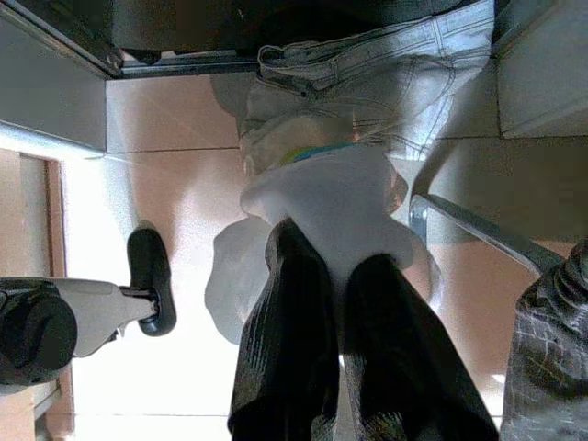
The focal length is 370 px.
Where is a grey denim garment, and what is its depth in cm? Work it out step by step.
Location: (389, 80)
Opposite edges: (241, 124), (475, 74)
Apparent size = √((475 − 241)² + (124 − 74)²) = 239 px
True size ≈ 36.5 cm
Depth = focal length × true size / apparent size = 370 × 36.5 / 239 = 56.5 cm
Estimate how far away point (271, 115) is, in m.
0.603
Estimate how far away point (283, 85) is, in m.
0.600
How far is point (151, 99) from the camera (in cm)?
65.4
